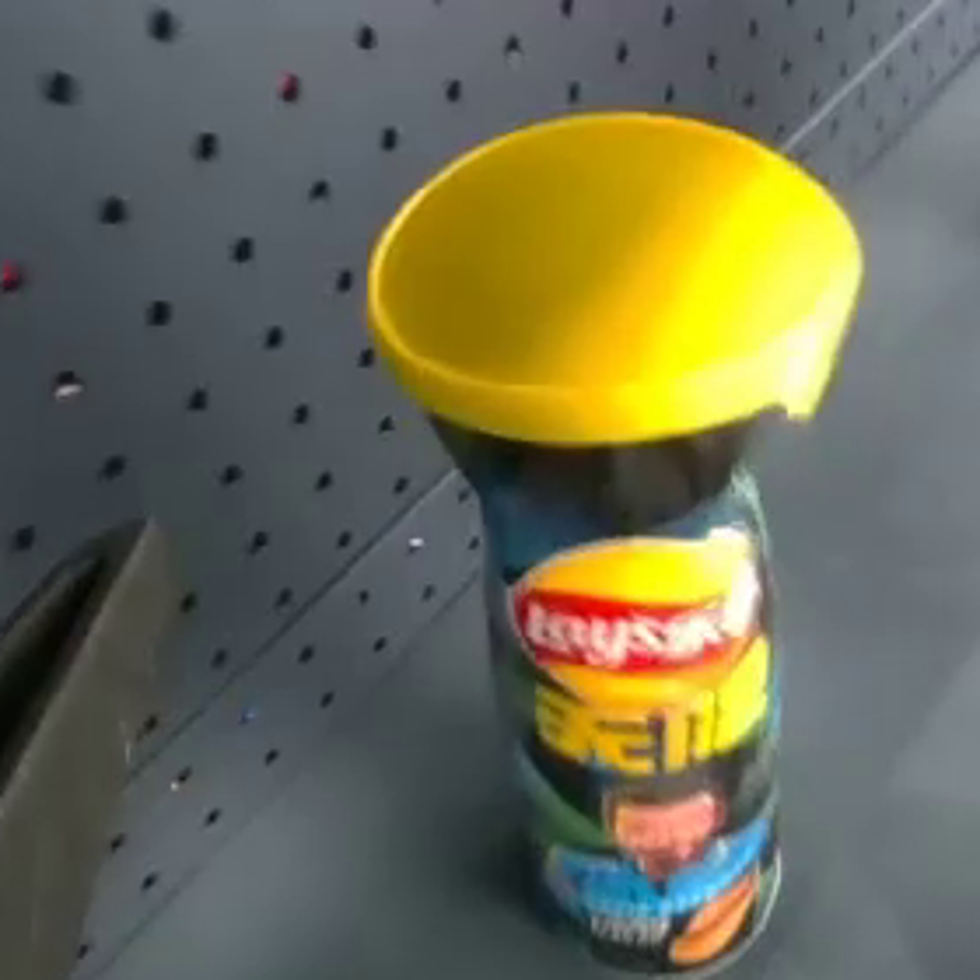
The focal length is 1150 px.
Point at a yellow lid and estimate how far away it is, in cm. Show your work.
Pixel: (617, 264)
Endpoints: (372, 278), (859, 278)
Apparent span = 859 − 372 = 487 px
Physical span ≈ 6.8 cm
Distance = focal length × physical span ÷ apparent span = 1150 × 6.8 ÷ 487 = 16.1 cm
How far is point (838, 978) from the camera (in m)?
0.294
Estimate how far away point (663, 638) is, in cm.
18.9
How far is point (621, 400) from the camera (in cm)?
14.6
